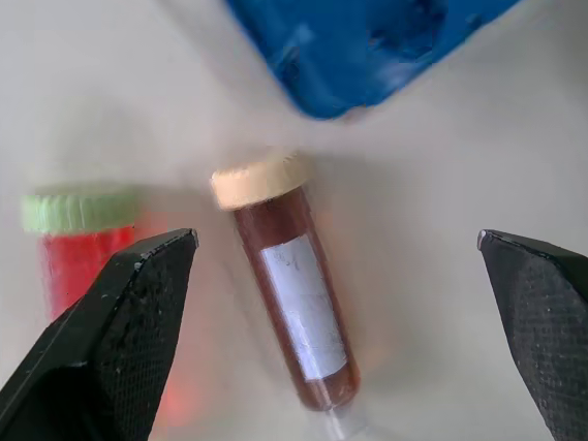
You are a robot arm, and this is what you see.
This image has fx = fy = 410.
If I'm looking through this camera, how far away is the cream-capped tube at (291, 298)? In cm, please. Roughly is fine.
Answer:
16 cm
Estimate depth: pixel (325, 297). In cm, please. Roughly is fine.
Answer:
17 cm
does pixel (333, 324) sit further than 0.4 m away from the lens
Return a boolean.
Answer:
false
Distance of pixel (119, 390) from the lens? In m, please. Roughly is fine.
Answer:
0.06 m
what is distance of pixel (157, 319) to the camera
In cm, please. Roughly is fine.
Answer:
8 cm
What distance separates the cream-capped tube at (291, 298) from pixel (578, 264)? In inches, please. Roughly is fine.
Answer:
4 in
